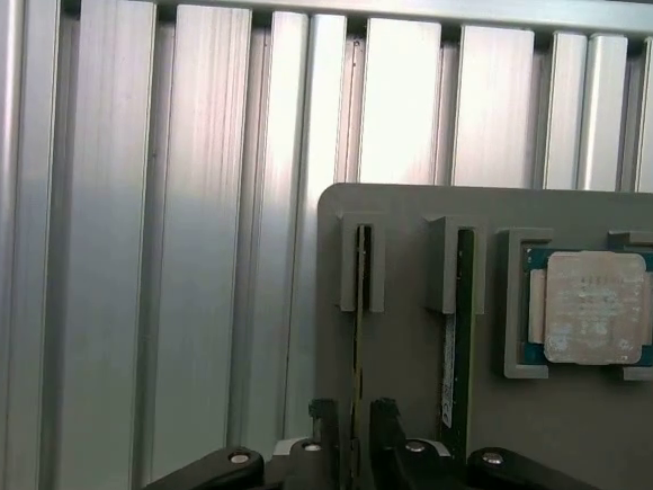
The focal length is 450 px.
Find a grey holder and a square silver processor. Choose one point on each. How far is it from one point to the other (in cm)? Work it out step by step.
Grey holder: pixel (406, 372), depth ≈ 18.0 cm
Square silver processor: pixel (592, 308), depth ≈ 16.8 cm
Offset in the image plane ≈ 7.4 cm
Depth offset = 18.0 - 16.8 = 1.2 cm
Total distance = √(offset in the image plane² + depth offset²) = √(7.4² + 1.2²) = 7.5 cm
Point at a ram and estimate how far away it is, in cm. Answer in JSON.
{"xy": [358, 327], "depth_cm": 15.6}
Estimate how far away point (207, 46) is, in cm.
18.6
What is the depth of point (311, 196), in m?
0.19
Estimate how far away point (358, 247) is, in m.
0.16
